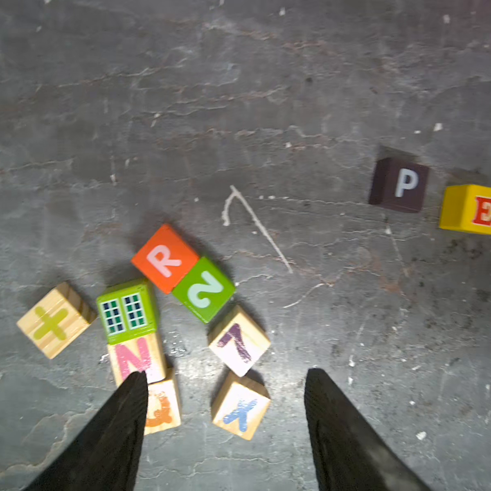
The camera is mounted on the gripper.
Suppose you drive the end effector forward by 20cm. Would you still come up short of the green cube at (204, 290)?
No
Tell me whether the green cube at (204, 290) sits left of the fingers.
Yes
